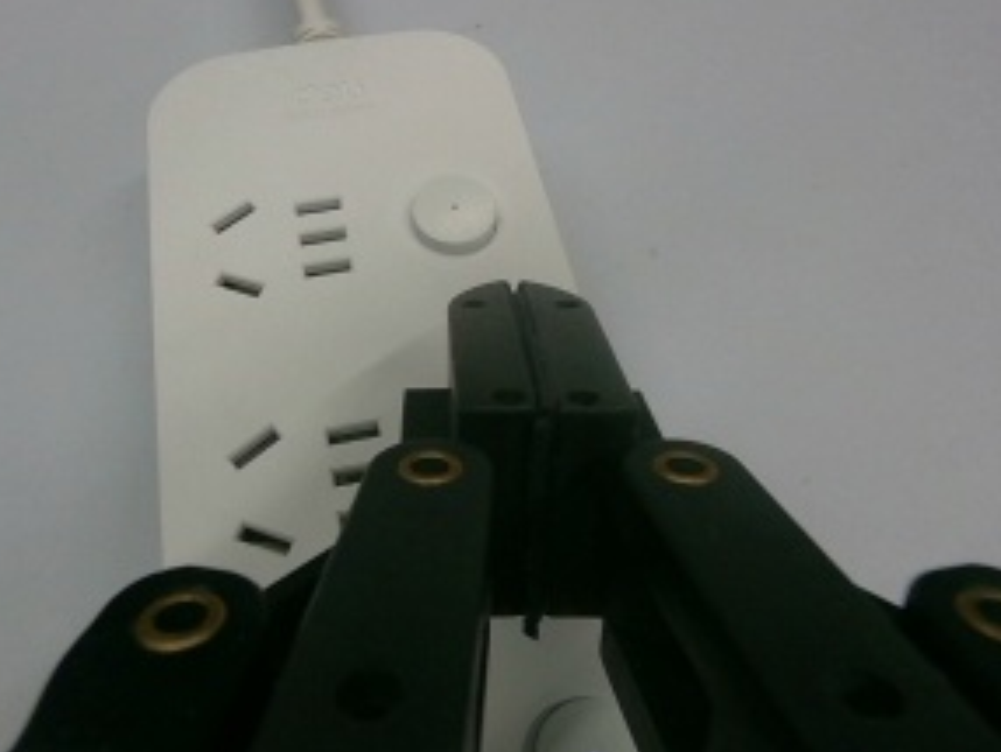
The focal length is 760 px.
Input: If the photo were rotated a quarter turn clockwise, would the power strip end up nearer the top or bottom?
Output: top
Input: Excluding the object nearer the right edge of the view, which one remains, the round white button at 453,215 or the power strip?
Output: the power strip
